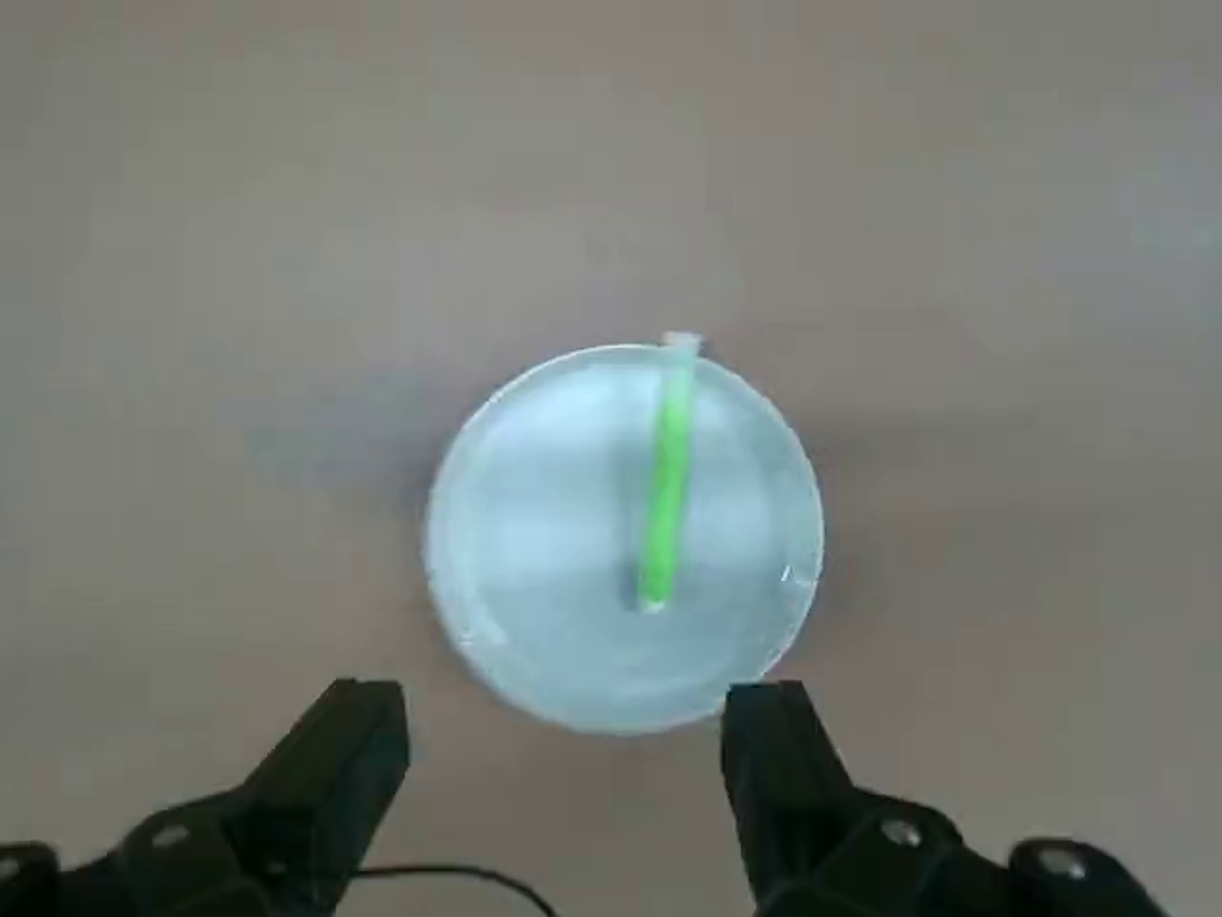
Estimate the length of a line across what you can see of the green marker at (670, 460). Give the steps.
Physical size: about 13.1 cm
Endpoints: (654, 609), (684, 334)
Size in pixels = sqrt((684 - 654)^2 + (609 - 334)^2) = 277 px
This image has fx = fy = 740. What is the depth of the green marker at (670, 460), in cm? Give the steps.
Depth = focal length * physical size / size in pixels = 740 * 13.1 / 277 = 35.0 cm
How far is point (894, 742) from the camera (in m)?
0.380
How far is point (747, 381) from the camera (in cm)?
35.9
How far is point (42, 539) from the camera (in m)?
0.347
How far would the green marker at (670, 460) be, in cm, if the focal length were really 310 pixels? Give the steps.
Depth = focal length * physical size / size in pixels = 310 * 13.1 / 277 = 14.7 cm
